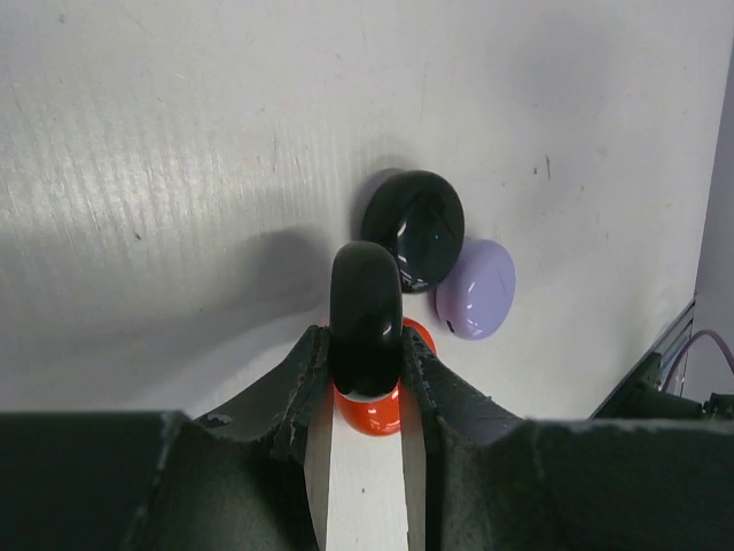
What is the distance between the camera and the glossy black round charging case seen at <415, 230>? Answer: 16.4 centimeters
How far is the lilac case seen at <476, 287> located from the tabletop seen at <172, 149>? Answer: 13.6 centimeters
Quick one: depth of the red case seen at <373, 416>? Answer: 16.9 centimeters
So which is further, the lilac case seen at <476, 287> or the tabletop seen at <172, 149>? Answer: the lilac case
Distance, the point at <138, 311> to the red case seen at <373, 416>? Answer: 9.1 centimeters
